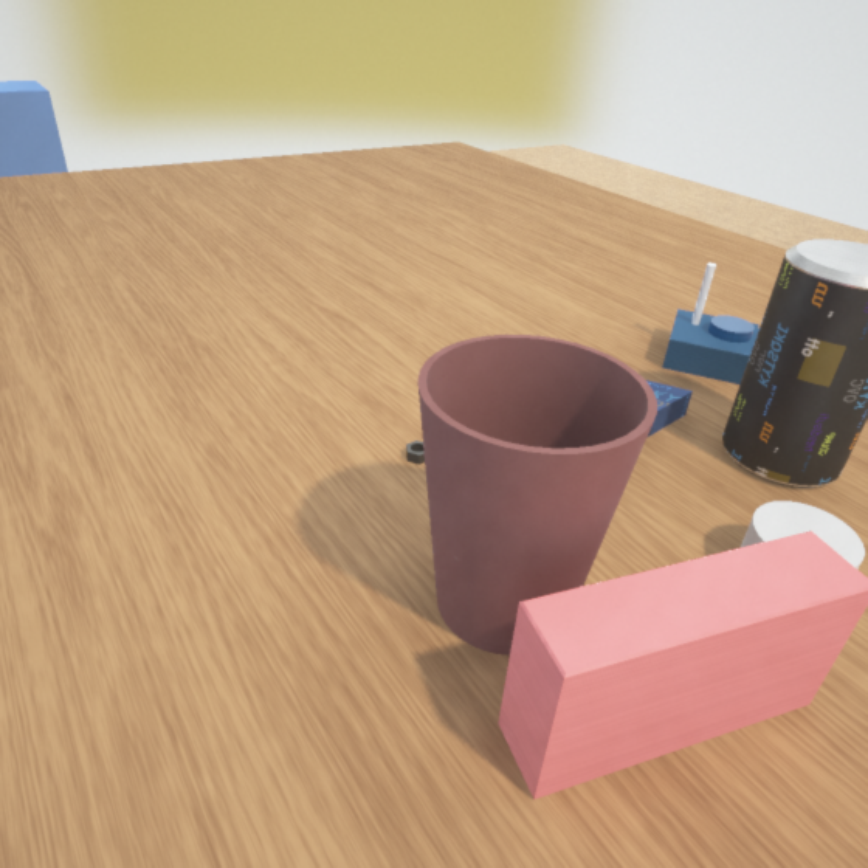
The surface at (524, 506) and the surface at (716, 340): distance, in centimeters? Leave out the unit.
32.8
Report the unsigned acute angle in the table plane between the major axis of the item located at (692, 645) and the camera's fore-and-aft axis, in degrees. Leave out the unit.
69
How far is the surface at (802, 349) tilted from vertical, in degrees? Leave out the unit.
0
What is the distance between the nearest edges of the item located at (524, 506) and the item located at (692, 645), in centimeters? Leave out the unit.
1.8
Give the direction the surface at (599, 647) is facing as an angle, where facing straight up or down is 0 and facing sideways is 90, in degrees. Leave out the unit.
0
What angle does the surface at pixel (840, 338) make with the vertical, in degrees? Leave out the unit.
0
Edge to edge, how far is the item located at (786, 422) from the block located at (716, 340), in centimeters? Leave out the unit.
5.5
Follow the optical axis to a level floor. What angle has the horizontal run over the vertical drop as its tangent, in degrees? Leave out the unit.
56
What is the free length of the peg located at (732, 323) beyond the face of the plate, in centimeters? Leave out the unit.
0.8
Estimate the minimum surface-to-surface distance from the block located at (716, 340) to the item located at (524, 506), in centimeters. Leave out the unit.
23.3
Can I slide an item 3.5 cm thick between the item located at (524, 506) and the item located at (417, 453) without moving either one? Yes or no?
Yes
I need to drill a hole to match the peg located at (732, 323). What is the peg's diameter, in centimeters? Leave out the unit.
3.0
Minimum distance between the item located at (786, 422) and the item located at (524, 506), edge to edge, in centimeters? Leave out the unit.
13.7
